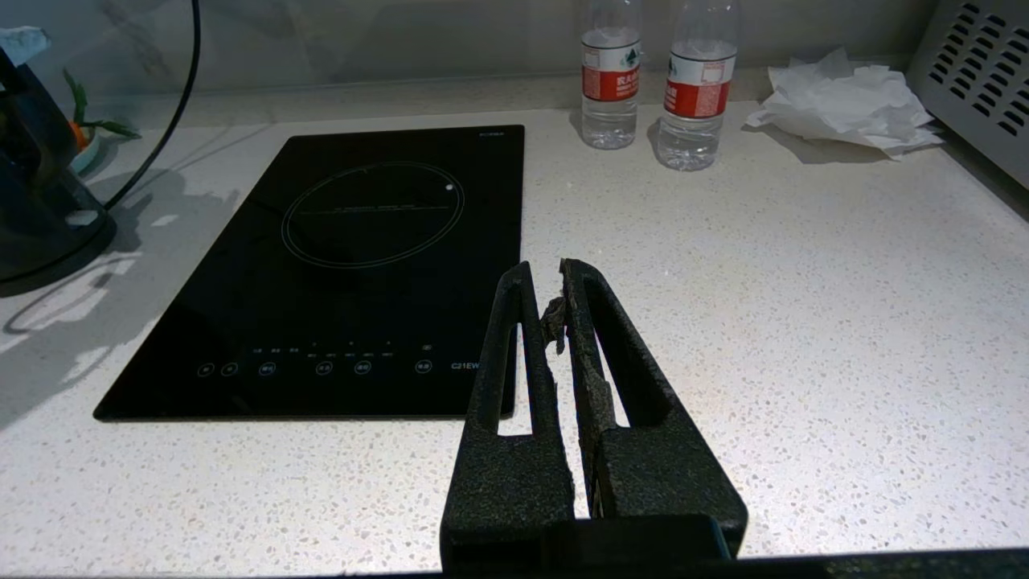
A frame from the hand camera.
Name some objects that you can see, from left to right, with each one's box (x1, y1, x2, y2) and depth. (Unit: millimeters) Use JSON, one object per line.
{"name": "black electric kettle", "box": [0, 49, 116, 297], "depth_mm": 486}
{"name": "black induction cooktop", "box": [94, 126, 523, 421], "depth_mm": 463}
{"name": "clear plastic water bottle", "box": [581, 0, 642, 149], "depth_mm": 526}
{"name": "clear plastic water bottle", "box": [658, 0, 740, 170], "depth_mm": 485}
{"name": "crumpled white tissue", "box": [747, 48, 942, 159], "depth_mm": 583}
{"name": "gray metal vented appliance", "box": [908, 0, 1029, 188], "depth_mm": 523}

